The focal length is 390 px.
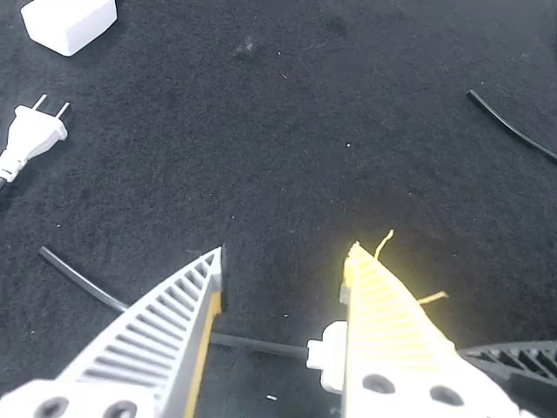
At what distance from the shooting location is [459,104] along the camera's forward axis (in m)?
0.273

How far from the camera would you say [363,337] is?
0.086 metres

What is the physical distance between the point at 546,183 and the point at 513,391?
0.633 feet

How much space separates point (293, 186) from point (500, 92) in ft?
0.582

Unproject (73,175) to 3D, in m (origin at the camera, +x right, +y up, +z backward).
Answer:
(-0.102, 0.015, -0.208)

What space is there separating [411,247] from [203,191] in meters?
0.116

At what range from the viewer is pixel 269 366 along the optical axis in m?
0.175

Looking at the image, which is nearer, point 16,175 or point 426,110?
point 16,175

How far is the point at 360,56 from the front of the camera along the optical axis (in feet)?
0.942

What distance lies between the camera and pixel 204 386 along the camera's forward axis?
0.168 metres

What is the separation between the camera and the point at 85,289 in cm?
18.0

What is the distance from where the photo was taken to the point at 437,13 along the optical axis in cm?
32.4

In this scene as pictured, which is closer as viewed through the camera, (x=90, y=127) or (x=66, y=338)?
(x=66, y=338)

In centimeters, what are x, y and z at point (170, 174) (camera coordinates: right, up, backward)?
(-5.4, 1.6, -21.6)

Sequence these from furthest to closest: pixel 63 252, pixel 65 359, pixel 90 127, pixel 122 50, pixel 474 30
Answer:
pixel 474 30 → pixel 122 50 → pixel 90 127 → pixel 63 252 → pixel 65 359

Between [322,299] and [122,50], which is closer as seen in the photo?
[322,299]

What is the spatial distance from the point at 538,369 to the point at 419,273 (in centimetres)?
10.1

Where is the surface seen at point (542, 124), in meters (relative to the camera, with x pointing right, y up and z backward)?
(0.189, 0.054, -0.272)

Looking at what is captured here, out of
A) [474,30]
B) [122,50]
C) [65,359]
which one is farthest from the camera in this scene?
[474,30]

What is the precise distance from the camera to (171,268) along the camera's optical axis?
0.190 metres

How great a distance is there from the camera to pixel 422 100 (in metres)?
0.271

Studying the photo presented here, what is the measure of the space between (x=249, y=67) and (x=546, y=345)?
22.4 centimetres

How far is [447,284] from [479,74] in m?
0.173
